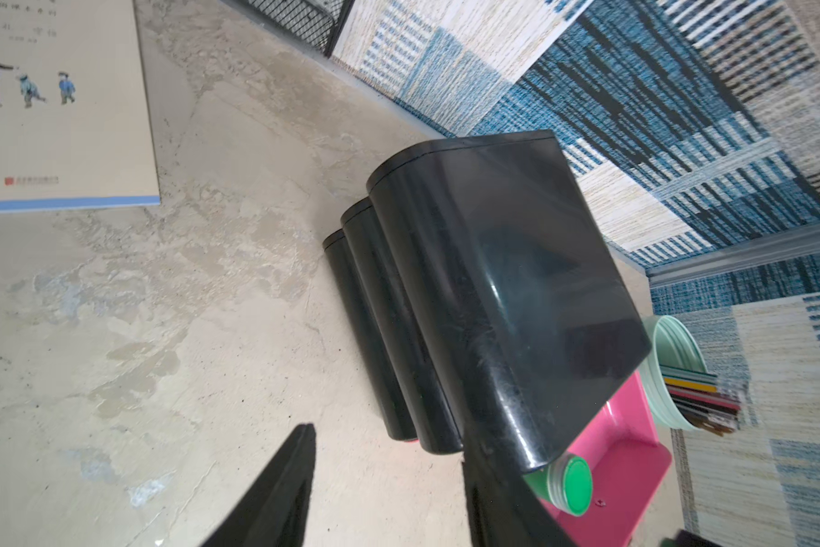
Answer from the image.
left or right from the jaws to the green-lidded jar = right
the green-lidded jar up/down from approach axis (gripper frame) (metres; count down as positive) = +0.122
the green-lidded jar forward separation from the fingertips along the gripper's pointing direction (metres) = 0.057
